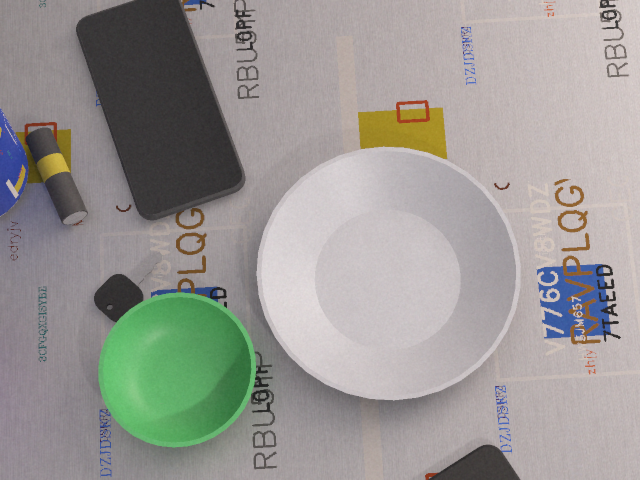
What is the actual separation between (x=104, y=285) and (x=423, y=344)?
210mm

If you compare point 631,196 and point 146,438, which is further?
point 631,196

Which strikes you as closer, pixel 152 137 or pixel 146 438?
pixel 146 438

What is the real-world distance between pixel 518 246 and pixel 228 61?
23.4cm

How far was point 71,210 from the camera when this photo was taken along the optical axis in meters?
0.952

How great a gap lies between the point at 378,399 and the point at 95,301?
193 mm

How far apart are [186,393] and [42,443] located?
9.6 centimetres

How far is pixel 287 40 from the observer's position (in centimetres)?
100.7

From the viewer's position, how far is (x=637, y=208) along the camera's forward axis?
0.966m

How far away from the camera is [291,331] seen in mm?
925

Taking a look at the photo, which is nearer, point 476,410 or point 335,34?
point 476,410

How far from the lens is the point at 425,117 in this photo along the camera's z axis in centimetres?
98.8

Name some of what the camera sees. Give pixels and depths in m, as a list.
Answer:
- plate (388,273): 0.951 m
- bowl (177,369): 0.934 m

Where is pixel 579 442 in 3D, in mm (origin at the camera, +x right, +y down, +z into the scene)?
(163, 127, 920)

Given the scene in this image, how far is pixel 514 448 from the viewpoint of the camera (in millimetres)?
919

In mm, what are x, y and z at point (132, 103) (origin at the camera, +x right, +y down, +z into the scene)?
(-126, -92, 985)

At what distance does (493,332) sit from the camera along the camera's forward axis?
36.23 inches

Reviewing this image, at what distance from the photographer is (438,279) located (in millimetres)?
949
